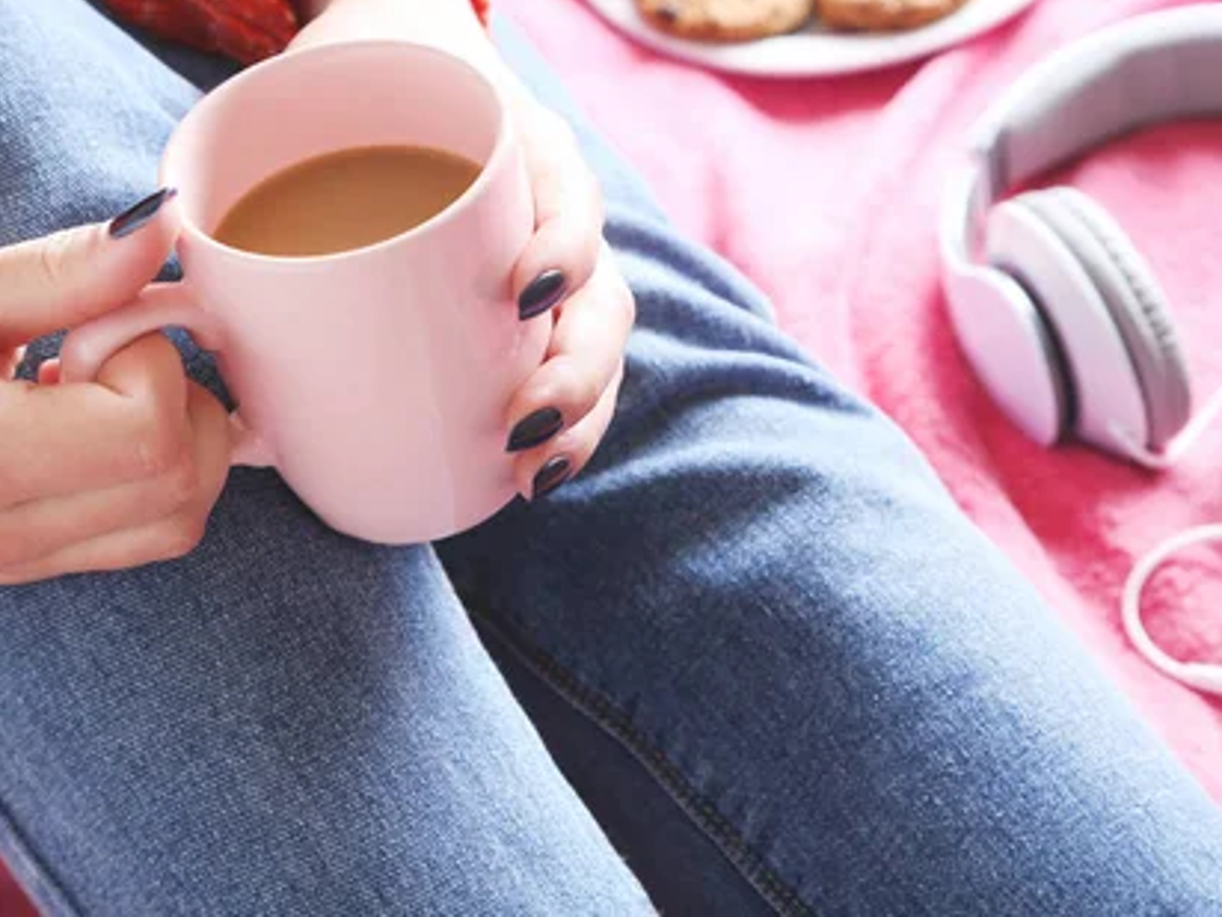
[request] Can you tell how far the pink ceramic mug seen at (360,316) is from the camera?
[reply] Around 61.0 centimetres.
